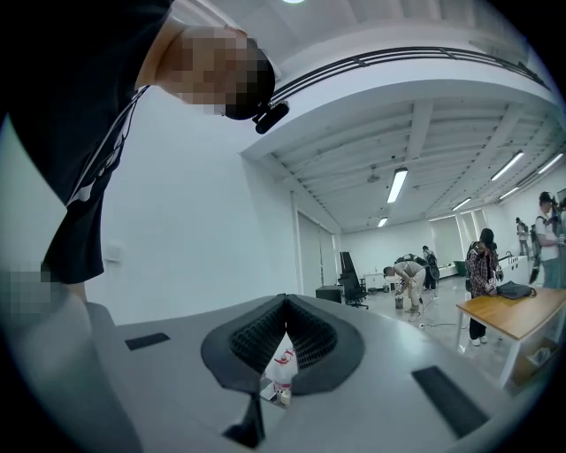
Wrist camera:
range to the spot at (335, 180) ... 2.3 m.
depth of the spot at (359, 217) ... 4.2 m.
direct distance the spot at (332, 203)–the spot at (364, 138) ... 1.9 m.
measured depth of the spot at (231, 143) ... 1.2 m.
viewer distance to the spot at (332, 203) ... 3.2 m.
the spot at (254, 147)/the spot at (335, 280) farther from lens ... The spot at (335, 280).
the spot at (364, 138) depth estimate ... 1.3 m.
